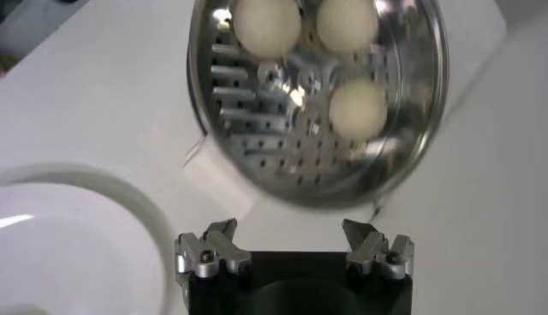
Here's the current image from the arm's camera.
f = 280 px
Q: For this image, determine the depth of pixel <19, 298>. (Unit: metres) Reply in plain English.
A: Looking through the camera, pixel <19, 298> is about 0.39 metres away.
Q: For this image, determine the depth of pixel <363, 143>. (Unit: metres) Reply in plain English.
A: Looking through the camera, pixel <363, 143> is about 0.38 metres away.
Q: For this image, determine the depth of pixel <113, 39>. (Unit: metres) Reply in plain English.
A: Looking through the camera, pixel <113, 39> is about 0.41 metres away.
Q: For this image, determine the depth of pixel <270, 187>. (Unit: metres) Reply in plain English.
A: Looking through the camera, pixel <270, 187> is about 0.28 metres away.
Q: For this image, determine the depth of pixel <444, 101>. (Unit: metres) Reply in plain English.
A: Looking through the camera, pixel <444, 101> is about 0.34 metres away.
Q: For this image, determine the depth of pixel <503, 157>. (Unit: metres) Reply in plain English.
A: Looking through the camera, pixel <503, 157> is about 0.67 metres away.
